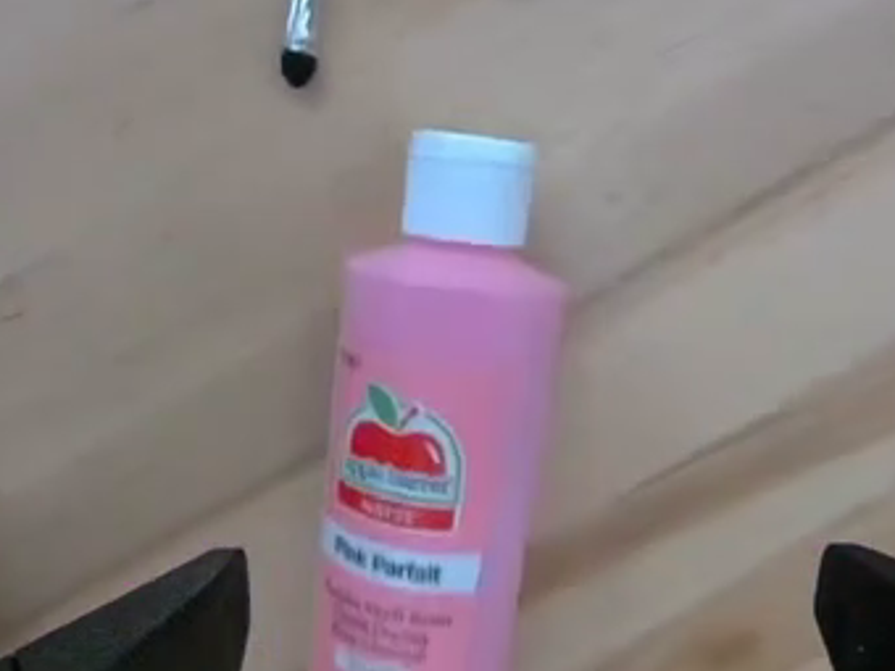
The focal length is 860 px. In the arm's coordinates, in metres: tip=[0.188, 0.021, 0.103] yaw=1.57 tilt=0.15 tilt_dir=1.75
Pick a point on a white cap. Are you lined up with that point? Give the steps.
White cap: at (469, 172)
Spot straight below the gripper: (454, 409)
Offset right in the image ≈ 0.005 m
Offset up in the image ≈ 0.048 m
Image right, in the arm's axes = (cos(yaw), sin(yaw)) = (cos(1.57), sin(1.57)) = (0.001, 1.000)
Image up, in the arm's axes = (-sin(yaw), cos(yaw)) = (-1.000, 0.001)
Move = offset right × image right + offset up × image up = 0.005 × (0.001, 1.000) + 0.048 × (-1.000, 0.001) = (-0.048, 0.005) m
New position = tip + move = (0.188, 0.021) + (-0.048, 0.005) = (0.140, 0.026) m
Distance to move = √((-0.048)² + 0.005²) = 0.048 m
Lined up (within 0.02 m)? 0.048 ≥ 0.02, so no
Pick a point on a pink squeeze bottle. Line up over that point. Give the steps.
Pink squeeze bottle: at (454, 309)
Spot straight below the gripper: (454, 409)
Offset right in the image ≈ 0.000 m
Offset up in the image ≈ 0.021 m
Image right, in the arm's axes = (cos(yaw), sin(yaw)) = (cos(1.57), sin(1.57)) = (0.001, 1.000)
Image up, in the arm's axes = (-sin(yaw), cos(yaw)) = (-1.000, 0.001)
Move = offset right × image right + offset up × image up = 0.000 × (0.001, 1.000) + 0.021 × (-1.000, 0.001) = (-0.021, 0.000) m
New position = tip + move = (0.188, 0.021) + (-0.021, 0.000) = (0.167, 0.021) m
Distance to move = √((-0.021)² + 0.000²) = 0.021 m
Already lined up (within 0.02 m)? 0.021 ≥ 0.02, so no
